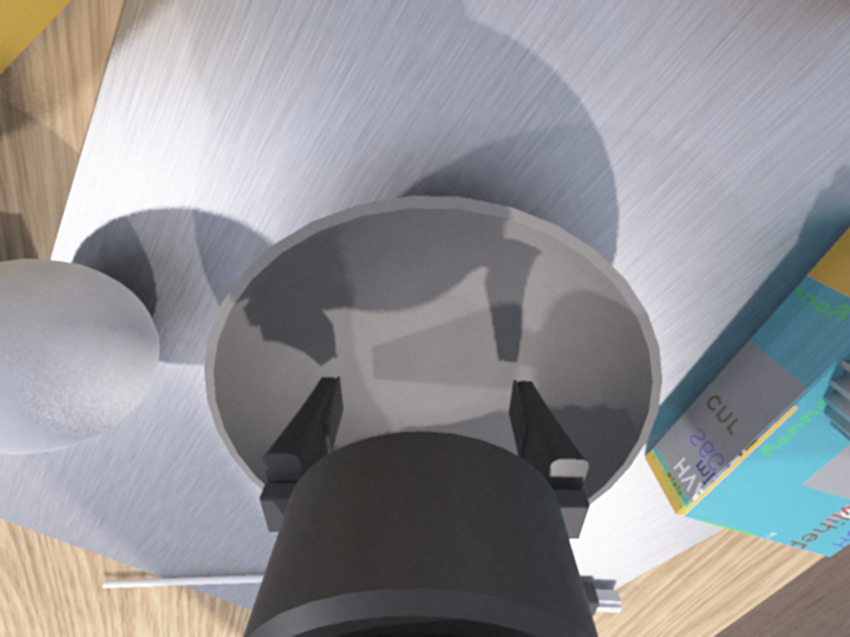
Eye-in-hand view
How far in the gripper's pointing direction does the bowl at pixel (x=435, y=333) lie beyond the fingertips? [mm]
16 mm ahead.
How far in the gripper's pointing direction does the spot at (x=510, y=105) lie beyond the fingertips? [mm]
21 mm ahead.
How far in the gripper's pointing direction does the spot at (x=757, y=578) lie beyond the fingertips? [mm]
19 mm ahead.
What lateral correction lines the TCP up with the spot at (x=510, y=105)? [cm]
Looks like 2.7 cm to the right.
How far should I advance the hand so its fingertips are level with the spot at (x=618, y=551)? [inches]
Around 0.7 in forward.
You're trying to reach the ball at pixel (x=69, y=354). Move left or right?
I'd say left.
